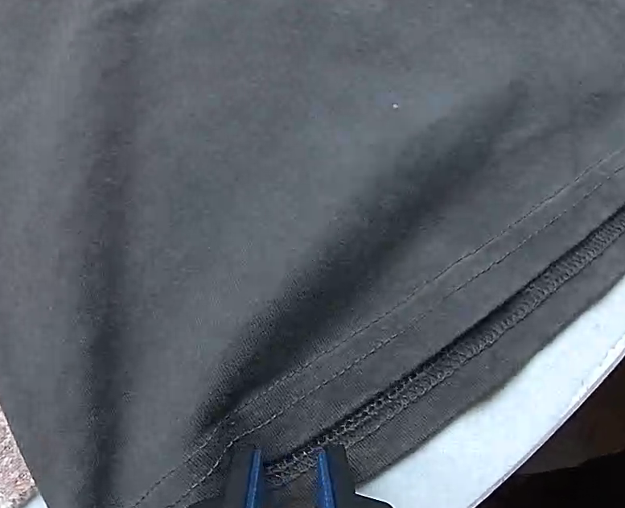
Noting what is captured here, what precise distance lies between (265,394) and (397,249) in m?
0.06

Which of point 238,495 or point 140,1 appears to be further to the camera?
point 140,1

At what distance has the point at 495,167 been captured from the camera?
0.15 metres

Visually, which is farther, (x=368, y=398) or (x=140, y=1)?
(x=140, y=1)

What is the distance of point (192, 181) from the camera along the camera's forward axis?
14.7 cm

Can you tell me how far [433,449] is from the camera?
127mm

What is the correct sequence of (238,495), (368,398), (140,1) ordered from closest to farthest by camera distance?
(238,495) → (368,398) → (140,1)

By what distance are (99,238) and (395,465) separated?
0.11 m

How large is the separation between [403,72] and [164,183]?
0.09 metres

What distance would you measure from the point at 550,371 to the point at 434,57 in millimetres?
115

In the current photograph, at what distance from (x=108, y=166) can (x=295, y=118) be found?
6.1 cm

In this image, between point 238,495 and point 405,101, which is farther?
point 405,101

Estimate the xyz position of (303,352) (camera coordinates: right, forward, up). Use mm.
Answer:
(-2, 131, -26)

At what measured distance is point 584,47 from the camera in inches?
6.97

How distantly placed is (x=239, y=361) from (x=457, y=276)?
0.07 meters

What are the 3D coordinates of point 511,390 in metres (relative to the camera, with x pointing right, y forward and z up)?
(0.059, 0.133, -0.039)

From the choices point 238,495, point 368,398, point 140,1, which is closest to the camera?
point 238,495

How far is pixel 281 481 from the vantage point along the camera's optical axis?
0.390ft

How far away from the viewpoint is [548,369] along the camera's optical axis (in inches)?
5.33

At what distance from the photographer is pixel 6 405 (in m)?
0.12

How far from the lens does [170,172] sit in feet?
0.48

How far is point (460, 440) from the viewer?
12.8 centimetres

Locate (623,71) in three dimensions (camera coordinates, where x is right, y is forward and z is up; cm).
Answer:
(13.5, 17.5, 8.5)
